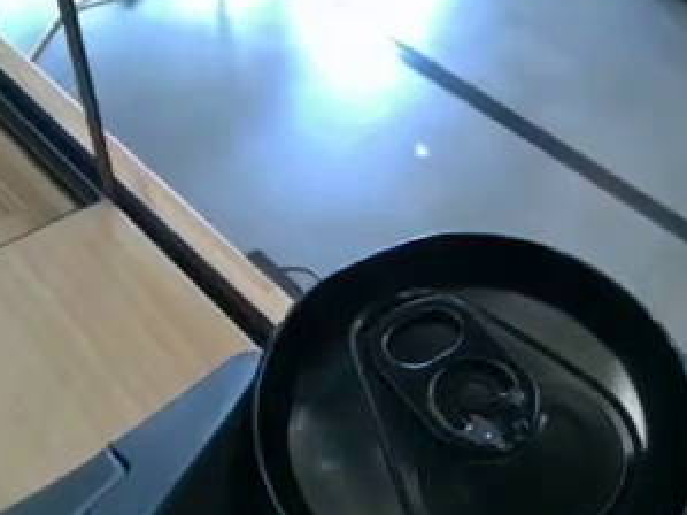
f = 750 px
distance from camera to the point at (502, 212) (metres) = 1.697
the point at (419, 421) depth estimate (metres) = 0.082
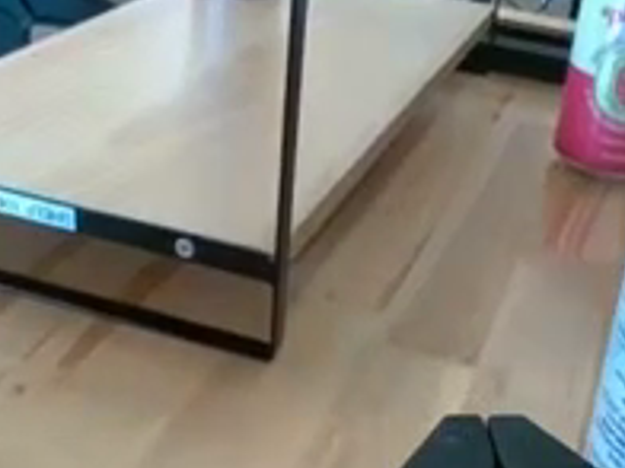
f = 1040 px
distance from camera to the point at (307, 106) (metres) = 0.514
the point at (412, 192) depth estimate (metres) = 0.545
